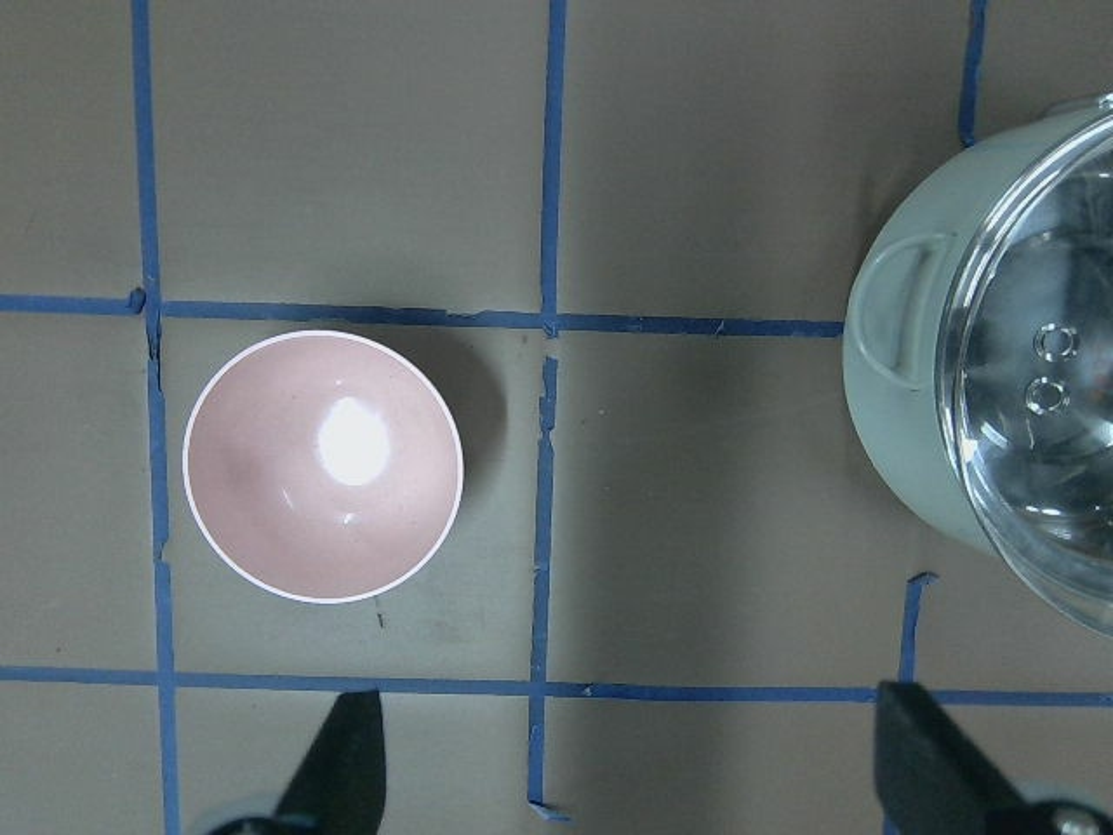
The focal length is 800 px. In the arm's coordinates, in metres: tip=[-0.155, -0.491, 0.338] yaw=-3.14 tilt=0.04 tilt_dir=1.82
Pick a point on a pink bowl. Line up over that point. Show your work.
Pink bowl: pixel (322, 460)
Where the gripper would land: (576, 434)
Gap right in the image ≈ -0.154 m
Gap up in the image ≈ -0.013 m
Image right, in the arm's axes = (cos(yaw), sin(yaw)) = (cos(-3.14), sin(-3.14)) = (-1.000, -0.002)
Image up, in the arm's axes = (-sin(yaw), cos(yaw)) = (0.002, -1.000)
Move = gap right * image right + gap up * image up = -0.154 * (-1.000, -0.002) + (-0.013) * (0.002, -1.000) = (0.154, 0.013) m
Target = tip + move = (-0.155, -0.491) + (0.154, 0.013) = (-0.001, -0.478) m
Length of the move = sqrt(0.154^2 + 0.013^2) = 0.155 m
Lined up already (within 0.02 m)? 0.155 >= 0.02, so no
